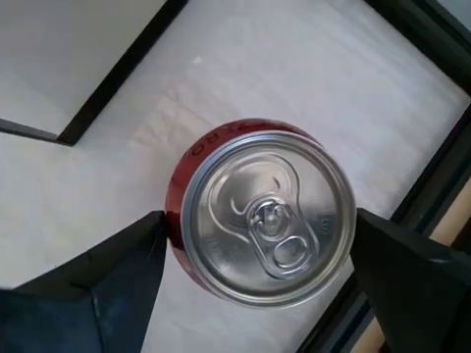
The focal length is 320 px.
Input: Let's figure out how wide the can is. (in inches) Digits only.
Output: 2.4
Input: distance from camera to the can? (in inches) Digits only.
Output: 3.8
